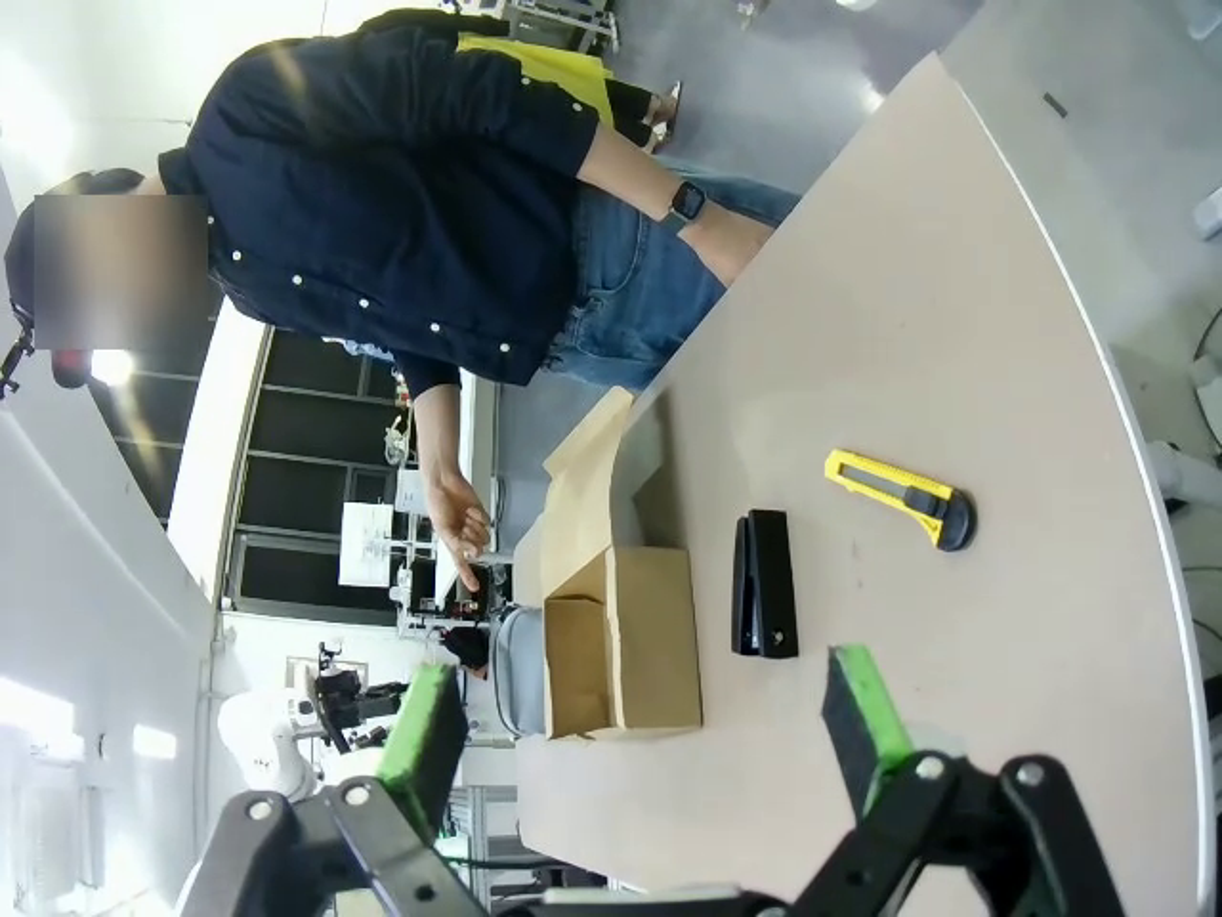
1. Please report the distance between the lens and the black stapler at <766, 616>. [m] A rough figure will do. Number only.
0.52
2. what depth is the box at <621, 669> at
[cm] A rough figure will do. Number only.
62
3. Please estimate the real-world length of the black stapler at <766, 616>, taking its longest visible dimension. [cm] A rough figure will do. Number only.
12
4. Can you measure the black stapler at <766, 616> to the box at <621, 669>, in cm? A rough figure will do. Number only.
16
